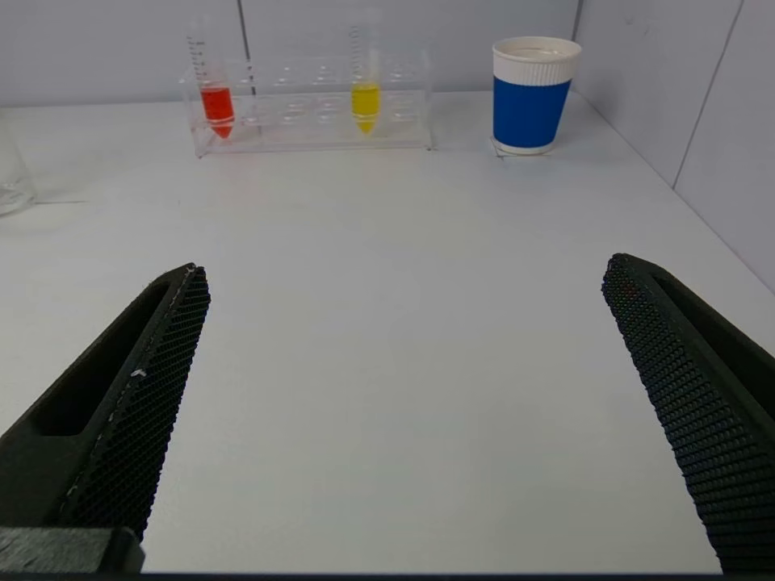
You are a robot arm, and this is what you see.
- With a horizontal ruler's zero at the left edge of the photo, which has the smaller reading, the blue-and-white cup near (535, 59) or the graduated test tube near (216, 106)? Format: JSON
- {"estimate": "the graduated test tube"}
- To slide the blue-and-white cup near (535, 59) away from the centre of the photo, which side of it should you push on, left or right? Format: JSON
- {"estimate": "left"}
